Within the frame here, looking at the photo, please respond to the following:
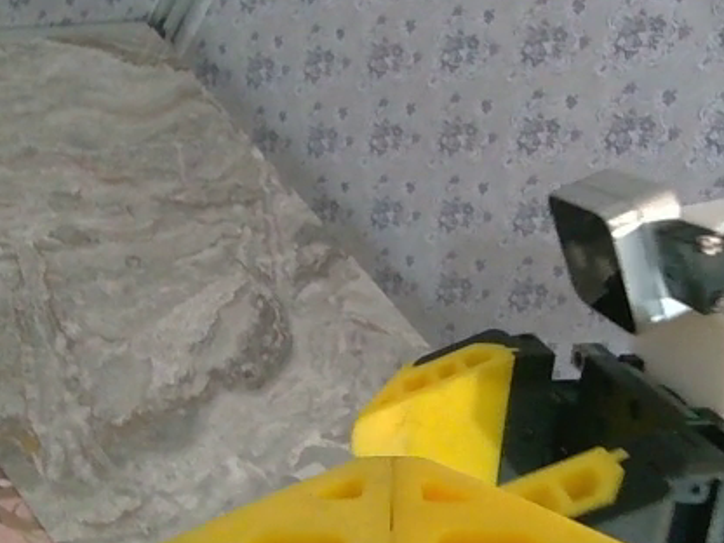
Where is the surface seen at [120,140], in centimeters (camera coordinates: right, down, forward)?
(-23.4, -12.8, 66.3)

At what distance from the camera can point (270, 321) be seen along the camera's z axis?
2.095 feet

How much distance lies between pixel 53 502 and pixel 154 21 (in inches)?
23.57

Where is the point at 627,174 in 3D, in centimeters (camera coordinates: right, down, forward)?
(8.3, -3.0, 21.1)

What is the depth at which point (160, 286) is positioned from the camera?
23.26 inches

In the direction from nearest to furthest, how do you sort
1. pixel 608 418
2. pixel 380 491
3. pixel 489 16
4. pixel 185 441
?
pixel 380 491
pixel 608 418
pixel 185 441
pixel 489 16

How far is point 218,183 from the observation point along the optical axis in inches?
27.81

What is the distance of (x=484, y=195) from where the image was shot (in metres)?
0.718

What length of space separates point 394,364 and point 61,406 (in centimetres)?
32.2

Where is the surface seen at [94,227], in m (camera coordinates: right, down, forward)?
(-0.228, -0.038, 0.587)

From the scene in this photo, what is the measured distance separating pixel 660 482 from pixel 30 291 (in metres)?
0.479

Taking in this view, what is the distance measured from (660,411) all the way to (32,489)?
1.298 ft

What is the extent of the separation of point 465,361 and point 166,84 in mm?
612

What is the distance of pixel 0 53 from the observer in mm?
642

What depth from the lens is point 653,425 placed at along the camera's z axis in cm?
19.6

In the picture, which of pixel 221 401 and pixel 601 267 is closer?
pixel 601 267

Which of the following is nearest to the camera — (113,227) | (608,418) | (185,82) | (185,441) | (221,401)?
(608,418)

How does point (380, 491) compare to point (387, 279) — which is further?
point (387, 279)

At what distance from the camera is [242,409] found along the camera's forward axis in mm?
565

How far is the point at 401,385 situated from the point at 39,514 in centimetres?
30.7

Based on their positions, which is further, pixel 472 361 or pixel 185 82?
pixel 185 82

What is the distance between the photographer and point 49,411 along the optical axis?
476mm

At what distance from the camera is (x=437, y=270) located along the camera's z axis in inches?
30.70
